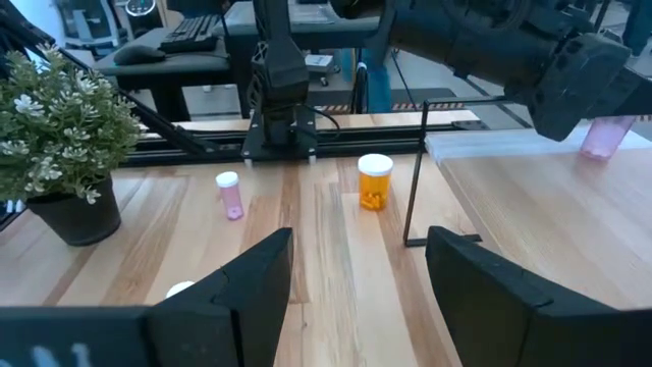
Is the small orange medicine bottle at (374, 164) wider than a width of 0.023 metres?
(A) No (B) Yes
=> (B) Yes
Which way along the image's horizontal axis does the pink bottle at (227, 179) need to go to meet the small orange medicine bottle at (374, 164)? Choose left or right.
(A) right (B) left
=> (A) right
